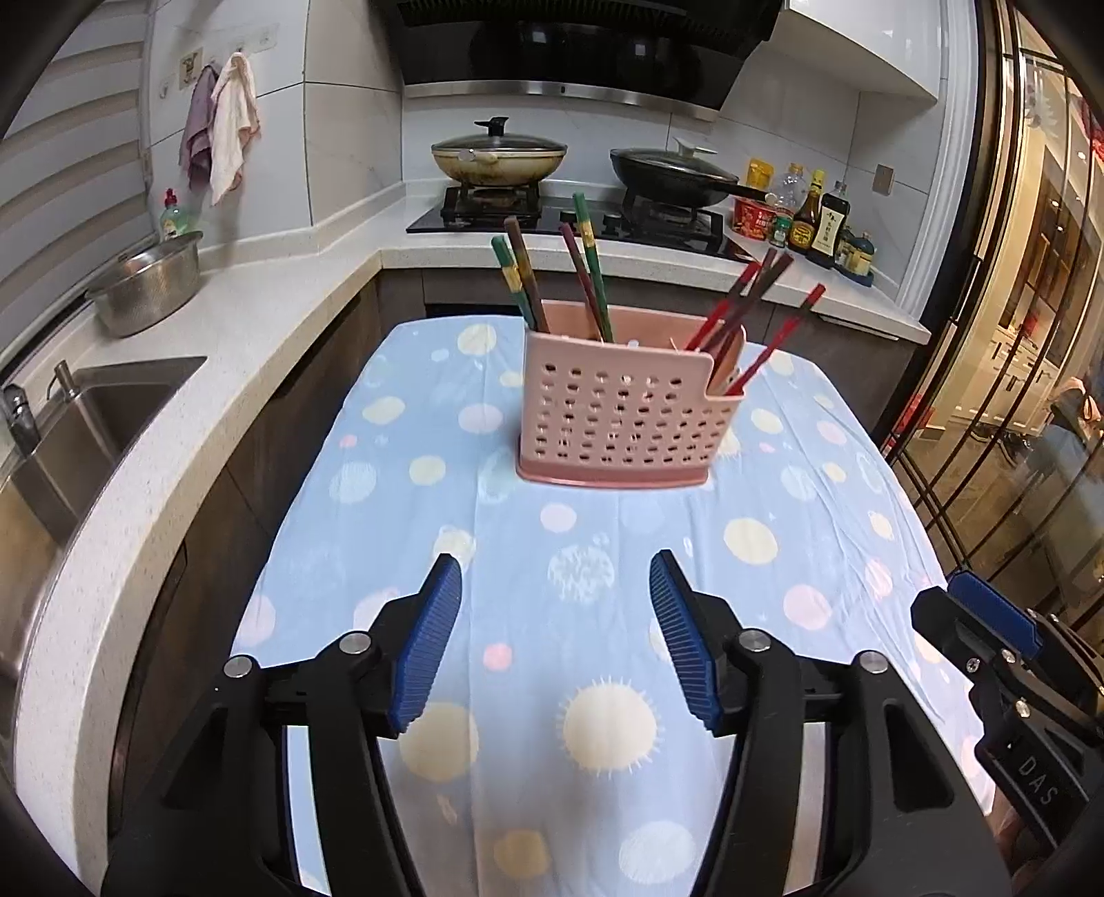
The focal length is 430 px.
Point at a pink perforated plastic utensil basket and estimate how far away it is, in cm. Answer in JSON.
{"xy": [611, 415], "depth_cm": 32.6}
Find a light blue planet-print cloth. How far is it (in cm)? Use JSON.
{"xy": [557, 767], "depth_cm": 20.6}
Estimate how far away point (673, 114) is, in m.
0.93
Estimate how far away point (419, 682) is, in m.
0.08
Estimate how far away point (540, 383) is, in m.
0.31
